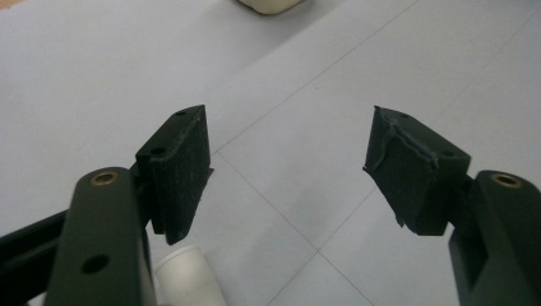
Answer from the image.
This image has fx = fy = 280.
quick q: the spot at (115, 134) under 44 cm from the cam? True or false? True.
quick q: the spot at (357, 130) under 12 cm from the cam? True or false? False.
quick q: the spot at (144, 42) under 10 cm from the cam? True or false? False.
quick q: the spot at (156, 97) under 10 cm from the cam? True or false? False.
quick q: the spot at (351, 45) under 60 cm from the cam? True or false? True.
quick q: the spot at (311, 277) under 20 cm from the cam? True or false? True.
